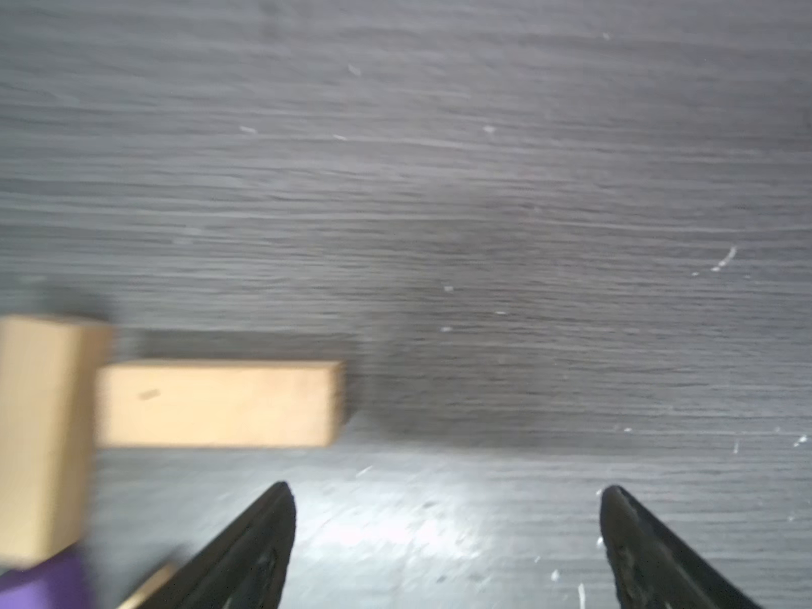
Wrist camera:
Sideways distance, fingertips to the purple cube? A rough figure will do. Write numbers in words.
left fourteen centimetres
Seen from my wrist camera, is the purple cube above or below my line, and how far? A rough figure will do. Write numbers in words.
down five centimetres
